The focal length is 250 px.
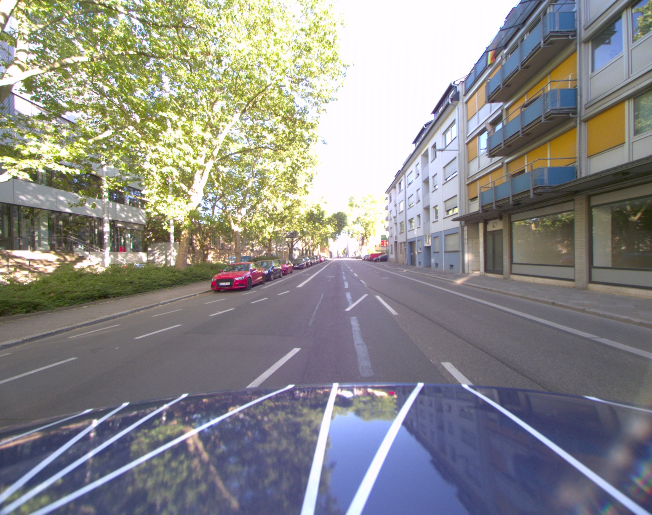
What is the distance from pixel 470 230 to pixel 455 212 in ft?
9.34

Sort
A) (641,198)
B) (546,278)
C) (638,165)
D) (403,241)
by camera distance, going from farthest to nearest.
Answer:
(403,241) → (546,278) → (641,198) → (638,165)

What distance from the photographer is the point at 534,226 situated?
1229 centimetres

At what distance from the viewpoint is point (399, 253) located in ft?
121

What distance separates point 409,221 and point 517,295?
23.2 m

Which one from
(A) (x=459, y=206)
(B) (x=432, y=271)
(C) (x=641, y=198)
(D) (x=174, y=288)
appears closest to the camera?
(C) (x=641, y=198)

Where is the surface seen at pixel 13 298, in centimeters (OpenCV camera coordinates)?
(-878, 117, 747)

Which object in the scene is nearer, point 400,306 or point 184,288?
point 400,306

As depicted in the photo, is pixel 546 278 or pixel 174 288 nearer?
pixel 546 278

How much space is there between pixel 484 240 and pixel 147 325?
16.5 metres

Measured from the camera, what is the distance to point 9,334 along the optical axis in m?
6.30

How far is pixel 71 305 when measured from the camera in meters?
8.56

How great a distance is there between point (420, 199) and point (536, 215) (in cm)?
1675

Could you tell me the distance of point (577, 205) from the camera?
28.5 ft

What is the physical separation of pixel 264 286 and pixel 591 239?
14858 millimetres

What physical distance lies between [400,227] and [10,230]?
121ft

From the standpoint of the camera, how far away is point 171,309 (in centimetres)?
936

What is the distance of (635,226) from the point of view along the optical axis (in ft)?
39.4

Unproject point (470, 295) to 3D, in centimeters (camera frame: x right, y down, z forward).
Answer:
(591, 153, 995)

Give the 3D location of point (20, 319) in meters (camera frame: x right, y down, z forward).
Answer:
(-8.29, 1.69, 7.19)

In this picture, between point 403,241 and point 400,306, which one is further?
point 403,241

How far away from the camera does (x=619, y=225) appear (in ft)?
39.5

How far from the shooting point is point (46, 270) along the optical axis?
1388cm
